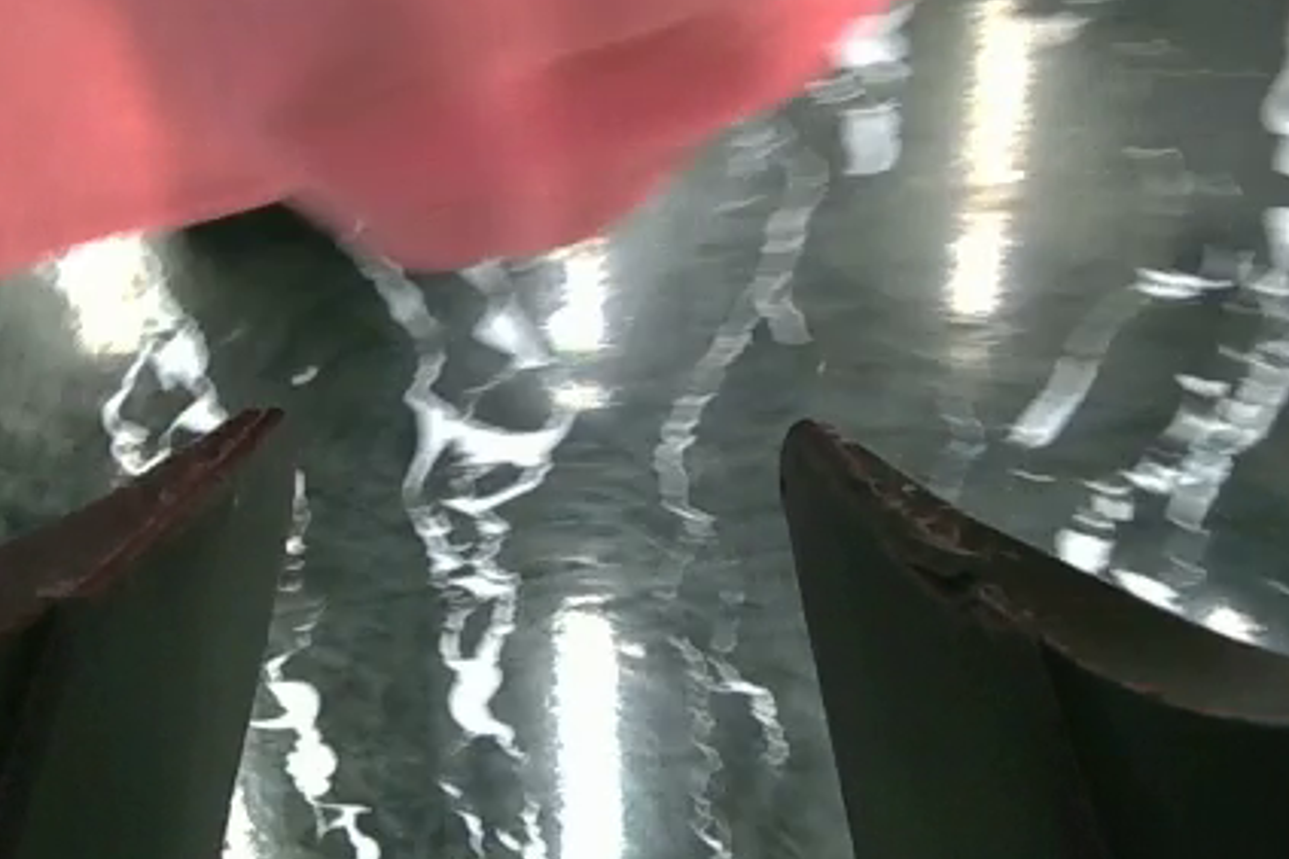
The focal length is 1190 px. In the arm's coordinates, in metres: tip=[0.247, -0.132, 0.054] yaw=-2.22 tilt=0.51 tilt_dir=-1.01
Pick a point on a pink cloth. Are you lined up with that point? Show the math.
Pink cloth: at (71, 10)
Spot straight below the gripper: (483, 310)
Gap right in the picture ~ -0.057 m
Gap up in the picture ~ 0.050 m
Picture right, in the arm's axes = (cos(yaw), sin(yaw)) = (cos(-2.22), sin(-2.22)) = (-0.605, -0.797)
Picture up, in the arm's axes = (-sin(yaw), cos(yaw)) = (0.797, -0.605)
Move = gap right * picture right + gap up * picture up = -0.057 * (-0.605, -0.797) + 0.050 * (0.797, -0.605) = (0.074, 0.015) m
Goal = tip + move = (0.247, -0.132) + (0.074, 0.015) = (0.321, -0.117) m
Distance to move = sqrt(0.074**2 + 0.015**2) = 0.076 m
Lined up (within 0.02 m)? 0.076 >= 0.02, so no
